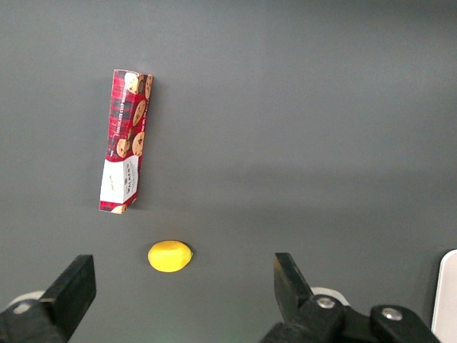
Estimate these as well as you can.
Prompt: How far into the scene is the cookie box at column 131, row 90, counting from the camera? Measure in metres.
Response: About 0.463 m

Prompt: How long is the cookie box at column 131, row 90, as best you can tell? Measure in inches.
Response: About 8.9 in

